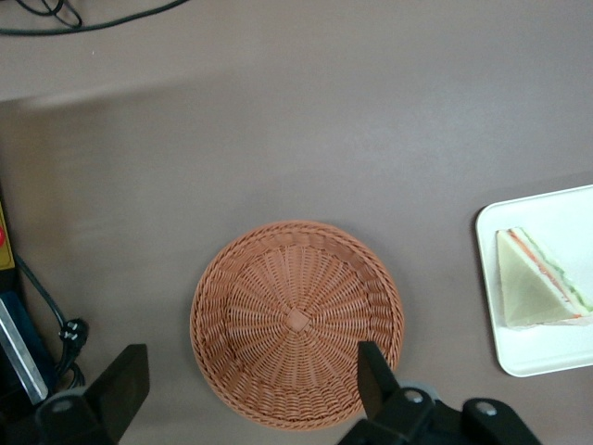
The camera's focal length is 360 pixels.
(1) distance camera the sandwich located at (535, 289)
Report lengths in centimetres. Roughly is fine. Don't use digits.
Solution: forty-eight centimetres
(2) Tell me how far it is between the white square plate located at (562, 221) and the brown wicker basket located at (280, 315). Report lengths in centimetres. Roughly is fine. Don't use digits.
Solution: forty-four centimetres
